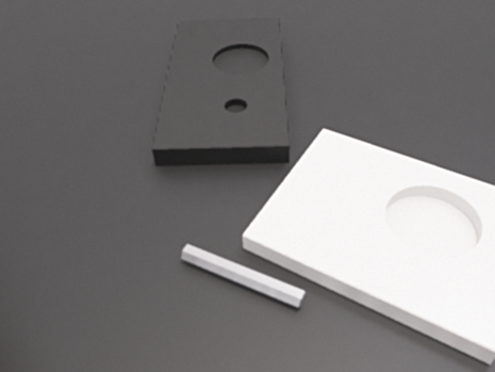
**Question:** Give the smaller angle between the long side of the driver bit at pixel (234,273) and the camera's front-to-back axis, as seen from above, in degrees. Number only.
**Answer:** 61

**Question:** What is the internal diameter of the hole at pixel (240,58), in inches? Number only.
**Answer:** 1.2

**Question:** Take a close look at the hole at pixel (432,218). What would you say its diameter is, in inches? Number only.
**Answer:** 1.4

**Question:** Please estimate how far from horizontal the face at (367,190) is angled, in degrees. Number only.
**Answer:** 0

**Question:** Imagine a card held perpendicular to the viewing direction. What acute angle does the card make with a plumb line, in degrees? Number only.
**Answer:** 46

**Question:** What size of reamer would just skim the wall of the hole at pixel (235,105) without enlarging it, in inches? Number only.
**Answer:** 0.4

